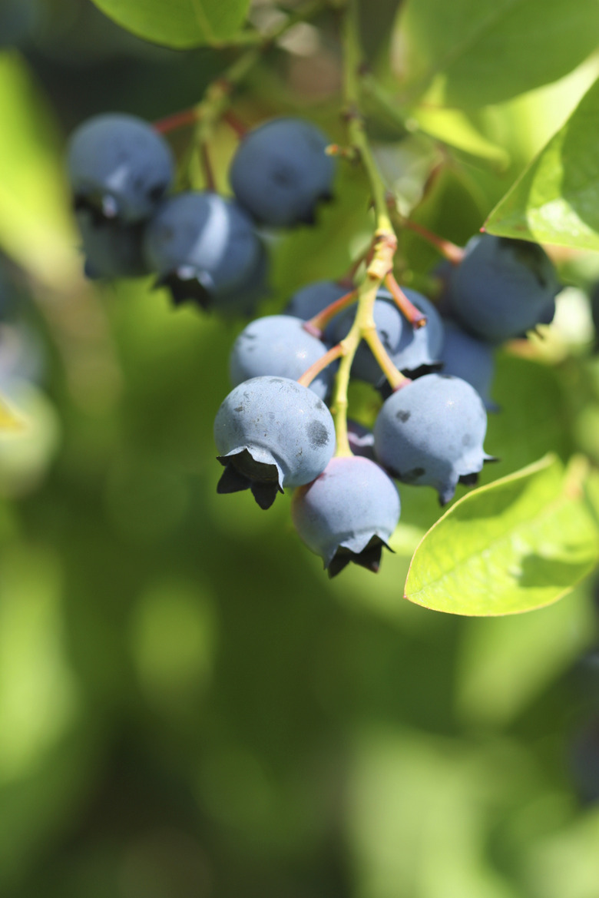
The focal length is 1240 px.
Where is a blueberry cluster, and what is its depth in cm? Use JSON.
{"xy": [312, 330], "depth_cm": 14.9}
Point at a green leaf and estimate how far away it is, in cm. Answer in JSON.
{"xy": [459, 133], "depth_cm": 19.0}
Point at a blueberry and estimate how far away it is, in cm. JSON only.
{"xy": [272, 437], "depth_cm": 13.2}
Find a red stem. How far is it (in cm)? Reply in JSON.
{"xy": [436, 242], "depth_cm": 16.6}
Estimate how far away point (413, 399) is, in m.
0.141
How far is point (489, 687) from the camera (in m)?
0.255
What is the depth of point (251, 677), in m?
0.278
